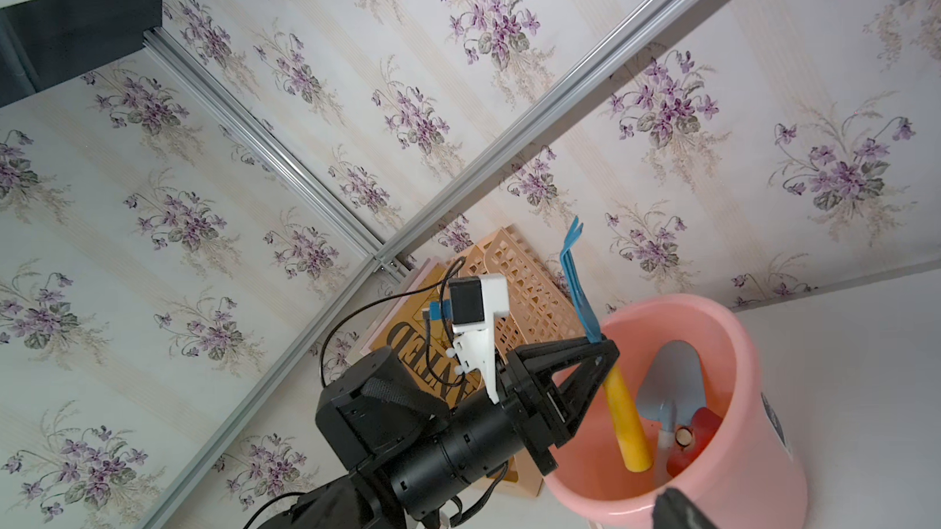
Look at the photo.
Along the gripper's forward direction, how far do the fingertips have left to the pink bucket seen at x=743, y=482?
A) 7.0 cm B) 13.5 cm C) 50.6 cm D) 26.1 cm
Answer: B) 13.5 cm
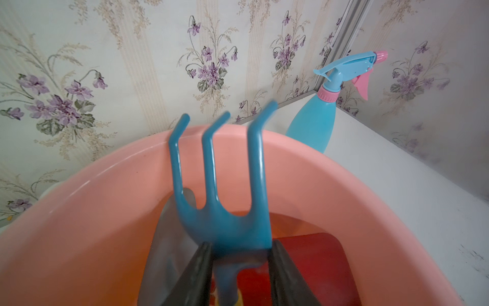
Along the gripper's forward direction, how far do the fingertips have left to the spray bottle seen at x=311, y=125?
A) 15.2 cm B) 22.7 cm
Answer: B) 22.7 cm
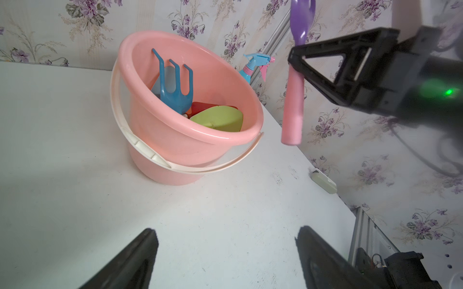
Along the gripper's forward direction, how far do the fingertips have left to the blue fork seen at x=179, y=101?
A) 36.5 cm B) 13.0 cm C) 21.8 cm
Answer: C) 21.8 cm
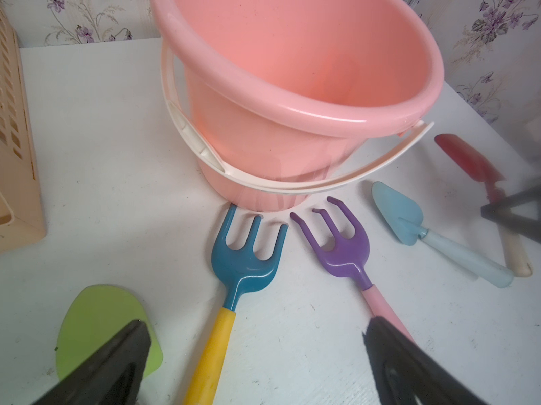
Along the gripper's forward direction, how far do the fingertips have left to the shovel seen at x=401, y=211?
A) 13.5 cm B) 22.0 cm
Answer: B) 22.0 cm
